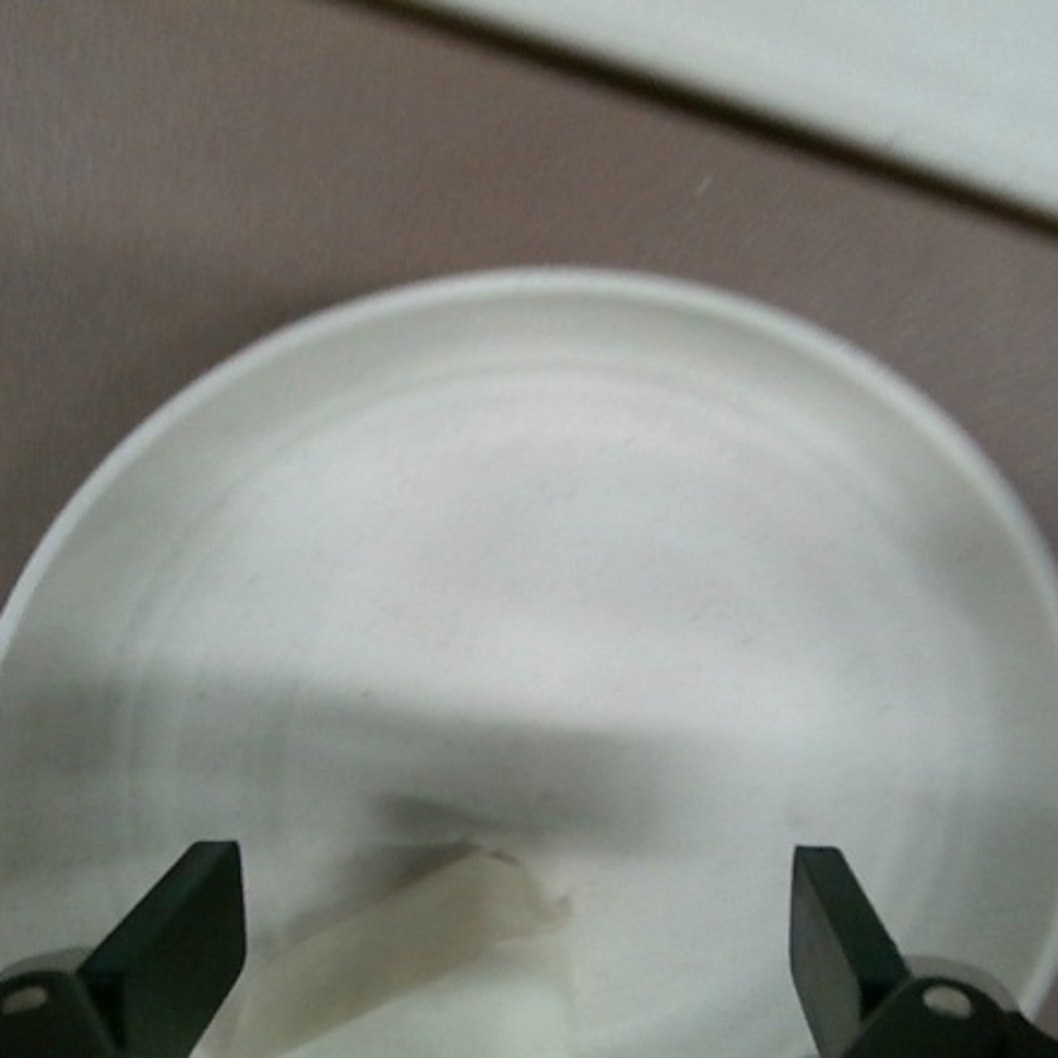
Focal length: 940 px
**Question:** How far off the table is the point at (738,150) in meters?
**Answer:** 0.000 m.

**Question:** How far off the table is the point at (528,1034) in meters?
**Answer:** 0.016 m.

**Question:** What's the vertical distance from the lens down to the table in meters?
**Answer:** 0.174 m.

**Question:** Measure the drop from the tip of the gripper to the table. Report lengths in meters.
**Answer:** 0.027 m.

